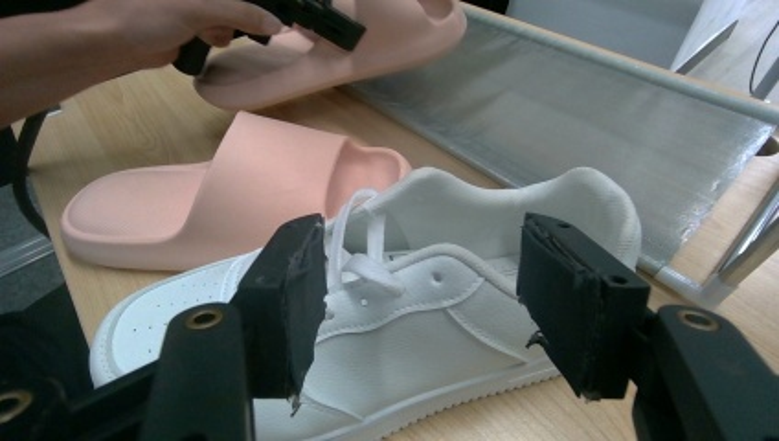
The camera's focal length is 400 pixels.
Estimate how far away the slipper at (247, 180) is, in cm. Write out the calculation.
Actual size ≈ 21.5 cm
Endpoints: (73, 253), (347, 139)
Size in the image = √((347 - 73)² + (253 - 139)²) = 297 px
Depth = focal length · actual size / size in the image = 400 · 21.5 / 297 = 29.0 cm
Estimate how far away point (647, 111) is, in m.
0.39
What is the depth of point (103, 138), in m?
0.40
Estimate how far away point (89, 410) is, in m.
0.06
